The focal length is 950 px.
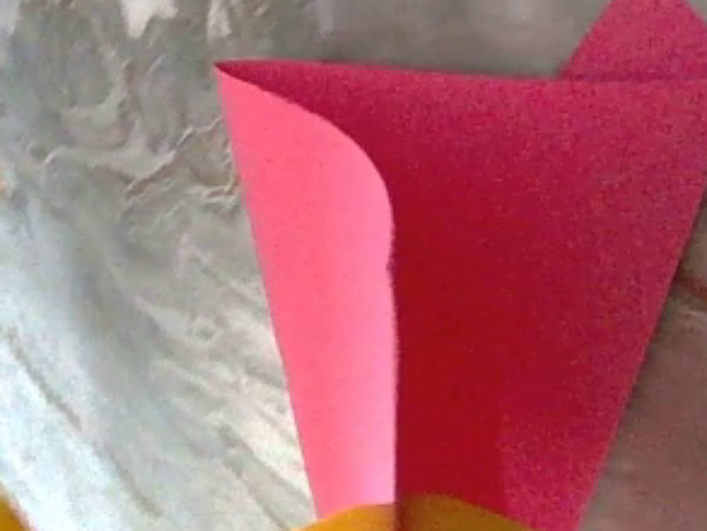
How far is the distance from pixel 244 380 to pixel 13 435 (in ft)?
0.874

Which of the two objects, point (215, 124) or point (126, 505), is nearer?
point (215, 124)

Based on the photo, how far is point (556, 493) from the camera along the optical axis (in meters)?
0.115

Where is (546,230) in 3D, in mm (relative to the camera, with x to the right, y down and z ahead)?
(20, -4, 98)

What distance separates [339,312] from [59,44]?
0.112 metres

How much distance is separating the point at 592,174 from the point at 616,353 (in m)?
0.021

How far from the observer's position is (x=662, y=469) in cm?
10.7

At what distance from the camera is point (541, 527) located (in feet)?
0.386

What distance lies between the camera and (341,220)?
0.126 meters

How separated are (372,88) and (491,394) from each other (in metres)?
0.038

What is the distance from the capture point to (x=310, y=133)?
4.78 inches

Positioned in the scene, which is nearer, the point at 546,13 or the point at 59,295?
the point at 546,13

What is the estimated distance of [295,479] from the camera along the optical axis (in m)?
0.191

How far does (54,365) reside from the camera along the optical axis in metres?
0.318

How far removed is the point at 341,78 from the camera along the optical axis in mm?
117

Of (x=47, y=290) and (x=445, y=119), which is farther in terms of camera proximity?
(x=47, y=290)

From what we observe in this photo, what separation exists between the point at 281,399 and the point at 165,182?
49 millimetres

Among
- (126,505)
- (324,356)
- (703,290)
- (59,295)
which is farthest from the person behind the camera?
(126,505)

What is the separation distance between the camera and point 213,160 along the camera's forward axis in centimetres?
16.9

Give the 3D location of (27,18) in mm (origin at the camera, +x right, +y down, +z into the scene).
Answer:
(-76, -58, 220)

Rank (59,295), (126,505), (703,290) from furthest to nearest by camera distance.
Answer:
1. (126,505)
2. (59,295)
3. (703,290)

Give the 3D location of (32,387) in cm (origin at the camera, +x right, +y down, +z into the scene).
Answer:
(-11.9, 4.5, 35.7)
